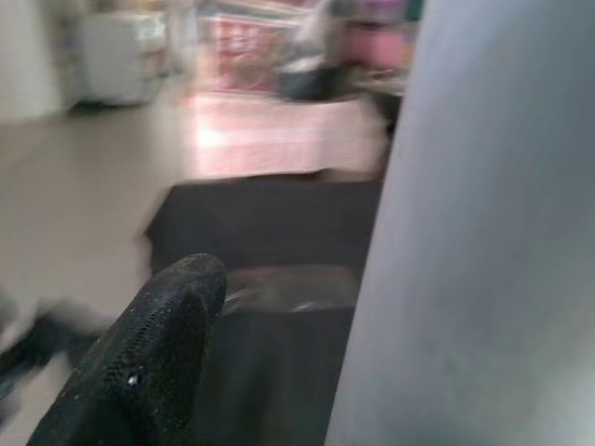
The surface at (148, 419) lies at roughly 6 cm from the camera.
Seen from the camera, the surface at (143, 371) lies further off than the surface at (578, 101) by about 3 cm.
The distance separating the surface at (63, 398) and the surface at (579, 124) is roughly 7 cm.
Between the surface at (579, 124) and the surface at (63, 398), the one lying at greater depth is the surface at (63, 398).
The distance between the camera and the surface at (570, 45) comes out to 3 cm.
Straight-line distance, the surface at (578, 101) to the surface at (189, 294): 7 cm.
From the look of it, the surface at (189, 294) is 8 cm from the camera.
